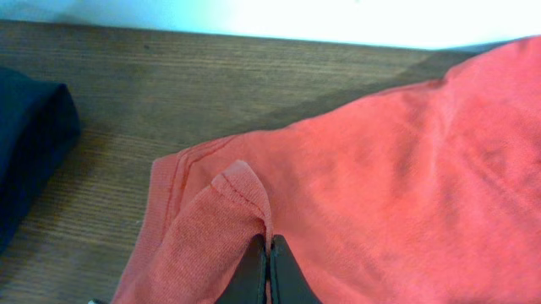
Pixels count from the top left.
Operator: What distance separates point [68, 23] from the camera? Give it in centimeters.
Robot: 20.6
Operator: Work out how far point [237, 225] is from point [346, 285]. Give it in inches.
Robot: 2.4
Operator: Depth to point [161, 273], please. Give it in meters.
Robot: 0.124
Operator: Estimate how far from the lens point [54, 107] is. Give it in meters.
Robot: 0.149
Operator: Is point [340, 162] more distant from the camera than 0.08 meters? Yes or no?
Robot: yes
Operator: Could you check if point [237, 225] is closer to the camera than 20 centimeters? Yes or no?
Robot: yes
